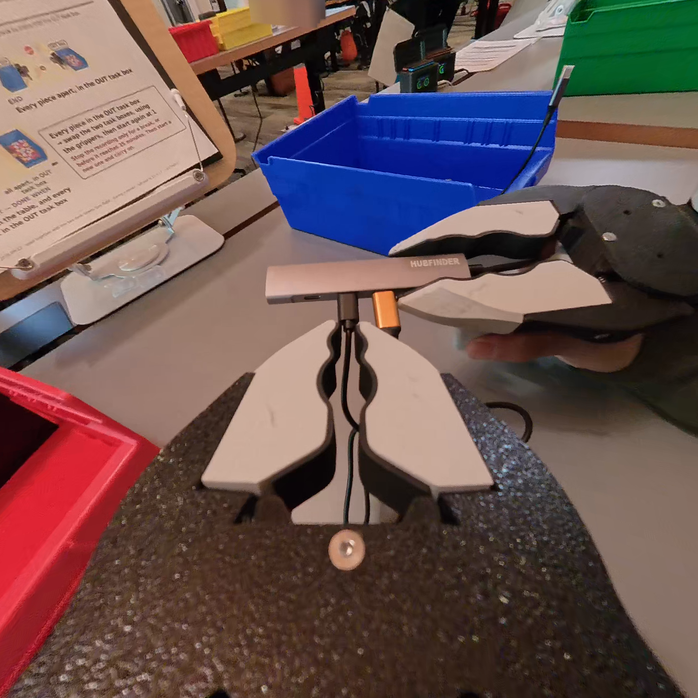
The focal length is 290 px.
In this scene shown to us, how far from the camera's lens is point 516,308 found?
0.131 m

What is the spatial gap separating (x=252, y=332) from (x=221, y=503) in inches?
10.91

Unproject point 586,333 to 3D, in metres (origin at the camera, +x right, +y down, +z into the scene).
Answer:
(0.106, -0.007, 0.131)

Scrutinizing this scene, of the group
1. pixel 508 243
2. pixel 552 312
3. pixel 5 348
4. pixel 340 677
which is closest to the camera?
pixel 340 677

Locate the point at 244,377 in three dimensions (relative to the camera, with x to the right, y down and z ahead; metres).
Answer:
(-0.033, 0.009, 0.092)

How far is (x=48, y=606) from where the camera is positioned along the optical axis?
168 millimetres

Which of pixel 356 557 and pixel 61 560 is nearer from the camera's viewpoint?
pixel 356 557

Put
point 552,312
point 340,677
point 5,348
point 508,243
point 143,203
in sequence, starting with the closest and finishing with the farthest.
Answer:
point 340,677, point 552,312, point 508,243, point 143,203, point 5,348

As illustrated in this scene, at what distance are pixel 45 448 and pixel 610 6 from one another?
1071mm

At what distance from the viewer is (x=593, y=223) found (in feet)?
0.483

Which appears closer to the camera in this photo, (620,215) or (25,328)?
(620,215)

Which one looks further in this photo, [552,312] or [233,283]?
[233,283]

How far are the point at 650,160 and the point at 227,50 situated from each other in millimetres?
1790

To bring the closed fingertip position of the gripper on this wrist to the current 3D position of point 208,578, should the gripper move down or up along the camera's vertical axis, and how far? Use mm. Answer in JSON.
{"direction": "down", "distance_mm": 46}

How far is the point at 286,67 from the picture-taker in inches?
61.85

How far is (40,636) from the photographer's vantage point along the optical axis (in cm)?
16.9

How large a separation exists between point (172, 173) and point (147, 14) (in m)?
0.160

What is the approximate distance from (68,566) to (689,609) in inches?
13.21

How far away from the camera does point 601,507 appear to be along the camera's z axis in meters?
0.176

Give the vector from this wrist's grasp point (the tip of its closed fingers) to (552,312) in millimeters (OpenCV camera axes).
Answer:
(90, -5, -14)

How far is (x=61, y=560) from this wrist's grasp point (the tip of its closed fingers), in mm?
212

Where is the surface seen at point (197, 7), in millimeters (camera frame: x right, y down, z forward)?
(-2433, -5469, 4694)

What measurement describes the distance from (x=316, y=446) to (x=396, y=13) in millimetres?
3732

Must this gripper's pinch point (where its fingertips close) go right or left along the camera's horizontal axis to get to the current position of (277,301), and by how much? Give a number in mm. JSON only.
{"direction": "left", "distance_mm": 36}

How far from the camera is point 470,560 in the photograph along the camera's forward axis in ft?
0.157

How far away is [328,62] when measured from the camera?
14.599ft

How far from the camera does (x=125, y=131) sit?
0.310 metres
